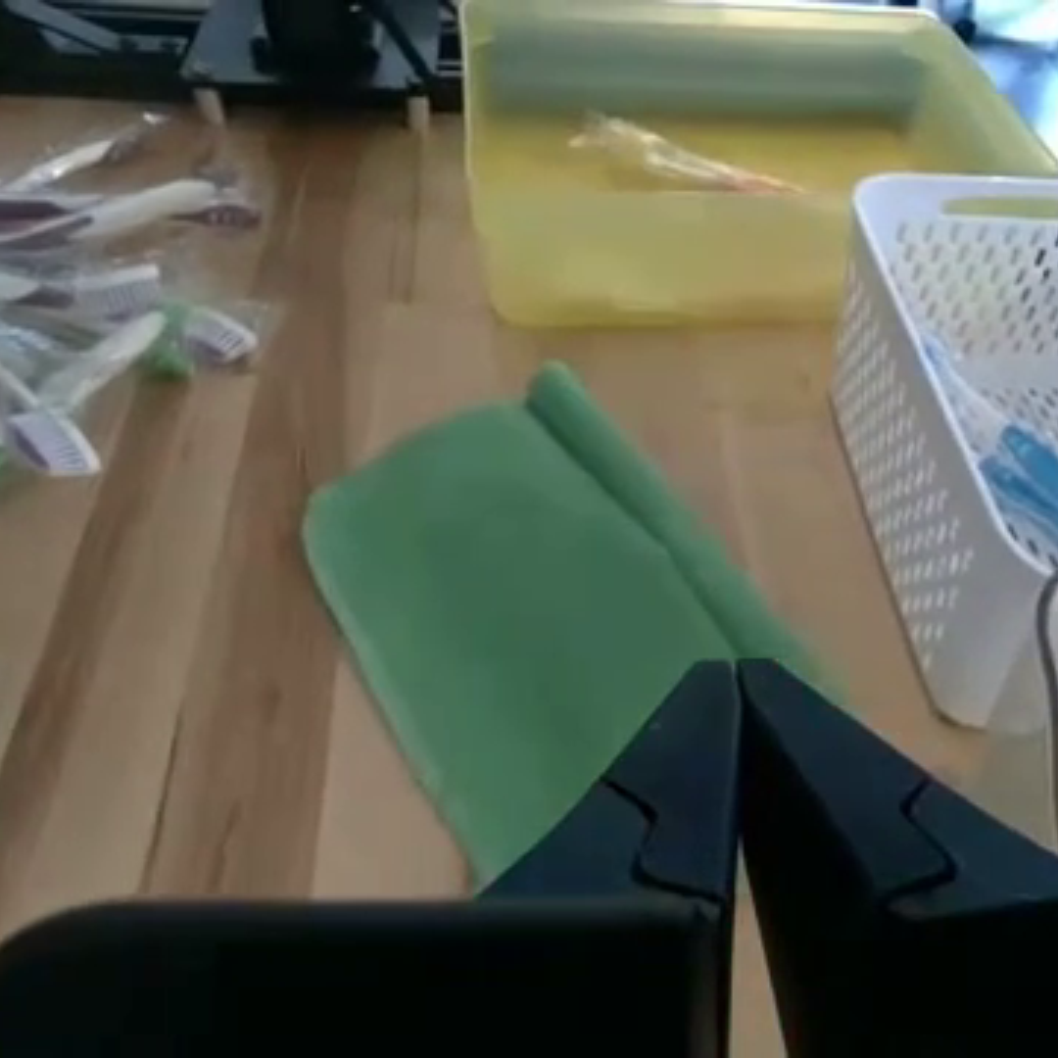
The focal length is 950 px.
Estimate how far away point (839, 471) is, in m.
0.365
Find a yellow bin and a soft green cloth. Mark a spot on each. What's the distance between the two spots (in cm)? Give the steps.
Yellow bin: at (818, 92), depth ≈ 52.1 cm
Soft green cloth: at (530, 583), depth ≈ 30.6 cm
Gap in the image plane ≈ 28.8 cm
Depth gap = 52.1 - 30.6 = 21.5 cm
Total distance = √(gap in the image plane² + depth gap²) = √(28.8² + 21.5²) = 35.9 cm
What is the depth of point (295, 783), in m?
0.263
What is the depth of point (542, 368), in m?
0.364
